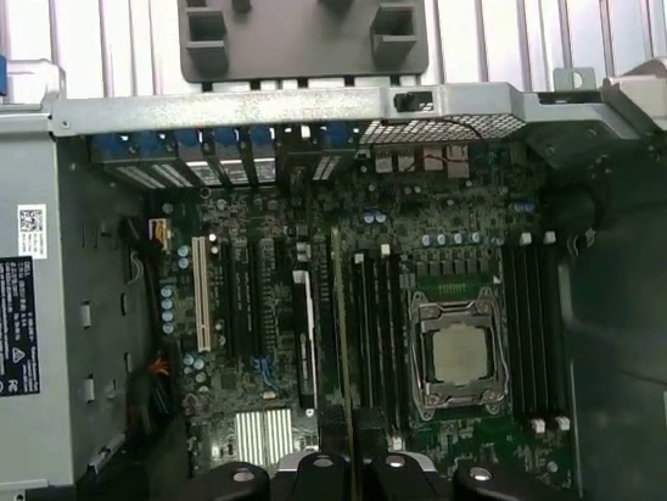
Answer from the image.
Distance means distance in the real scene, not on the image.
Q1. How far is the spot at (310,54) located from the spot at (458,193)? A rough figure will do.
A1. About 0.17 m.

Q2. Where along the depth axis is the spot at (533,340), counting from the camera? A rough figure will do.
A2. About 0.40 m.

Q3. Check the photo: how much farther is the spot at (310,54) than the spot at (211,138)? A rough figure will do.
A3. About 0.14 m.

Q4. What distance separates the spot at (433,345) from the camera? A rough figure will do.
A4. About 0.38 m.

Q5. I'm checking: the spot at (499,251) further than 0.3 m from the camera? True or false?
A5. True.

